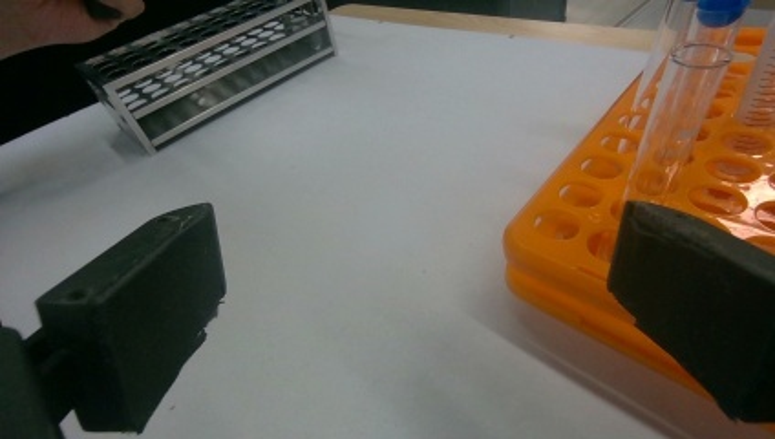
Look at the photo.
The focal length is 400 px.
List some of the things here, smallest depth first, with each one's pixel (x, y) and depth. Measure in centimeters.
1. clear test tube: [695, 68]; 11.2 cm
2. orange test tube rack: [558, 249]; 15.7 cm
3. metal test tube rack: [158, 86]; 37.0 cm

